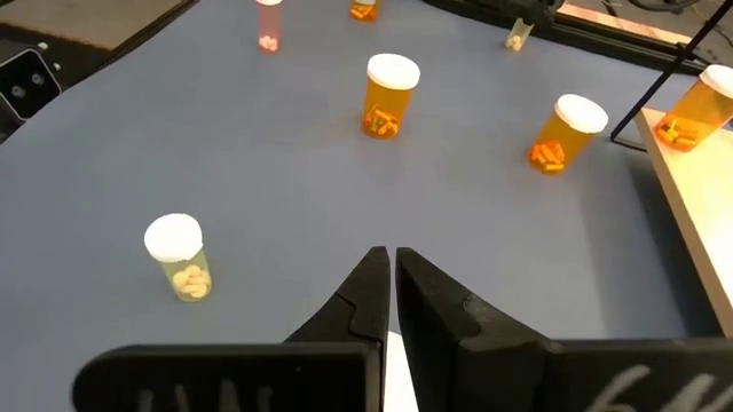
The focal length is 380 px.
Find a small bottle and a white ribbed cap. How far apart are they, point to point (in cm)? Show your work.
Small bottle: pixel (701, 113), depth ≈ 32.5 cm
White ribbed cap: pixel (581, 113), depth ≈ 32.3 cm
Offset in the image plane ≈ 10.7 cm
Depth offset = 32.5 - 32.3 = 0.2 cm
Straight-line distance = √(offset in the image plane² + depth offset²) = √(10.7² + 0.2²) = 10.7 cm
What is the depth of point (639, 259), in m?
0.313
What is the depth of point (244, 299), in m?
0.235
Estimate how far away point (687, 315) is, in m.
0.285
